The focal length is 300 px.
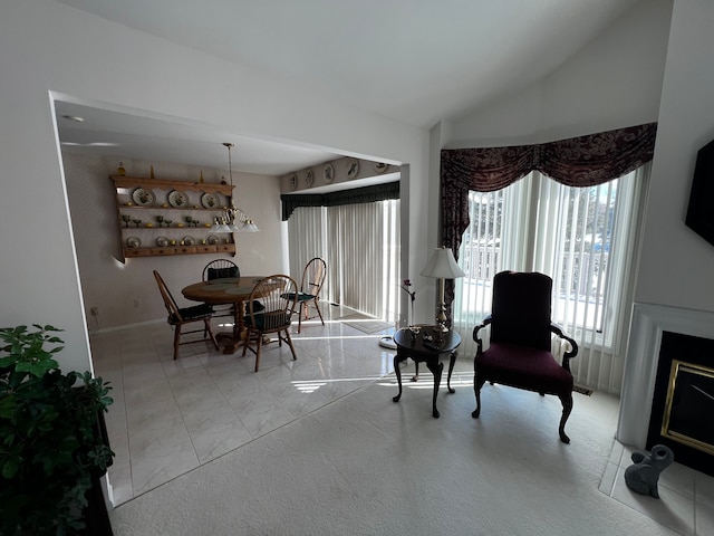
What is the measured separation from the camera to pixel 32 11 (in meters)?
1.29

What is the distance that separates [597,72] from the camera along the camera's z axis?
8.10 feet

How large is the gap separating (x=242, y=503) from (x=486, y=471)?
1.44 m

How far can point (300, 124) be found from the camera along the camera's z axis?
225 cm

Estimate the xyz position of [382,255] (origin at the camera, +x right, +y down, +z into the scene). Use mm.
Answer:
(394, -201, 4738)

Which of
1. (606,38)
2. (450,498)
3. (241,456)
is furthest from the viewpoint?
(606,38)

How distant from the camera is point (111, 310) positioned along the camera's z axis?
4.34 metres

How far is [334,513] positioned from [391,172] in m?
3.26

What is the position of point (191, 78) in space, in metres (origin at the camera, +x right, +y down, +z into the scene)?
(-0.95, -1.09, 1.74)

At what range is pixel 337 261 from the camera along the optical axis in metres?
5.69

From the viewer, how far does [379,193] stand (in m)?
4.34

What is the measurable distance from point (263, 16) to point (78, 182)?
3951 millimetres

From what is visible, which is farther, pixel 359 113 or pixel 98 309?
pixel 98 309

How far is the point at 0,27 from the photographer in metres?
1.23

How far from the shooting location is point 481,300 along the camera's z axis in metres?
3.32

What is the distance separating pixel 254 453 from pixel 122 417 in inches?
49.3

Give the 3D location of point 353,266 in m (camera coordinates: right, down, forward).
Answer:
(-0.07, -0.03, 5.35)

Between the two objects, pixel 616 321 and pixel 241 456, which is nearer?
pixel 241 456

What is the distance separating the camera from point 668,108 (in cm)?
179

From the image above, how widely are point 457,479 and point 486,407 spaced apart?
87 centimetres

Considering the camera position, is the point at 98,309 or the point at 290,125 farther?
the point at 98,309

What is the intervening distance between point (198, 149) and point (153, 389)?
2.78m

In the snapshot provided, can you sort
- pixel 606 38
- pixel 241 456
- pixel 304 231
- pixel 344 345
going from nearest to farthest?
pixel 241 456 < pixel 606 38 < pixel 344 345 < pixel 304 231
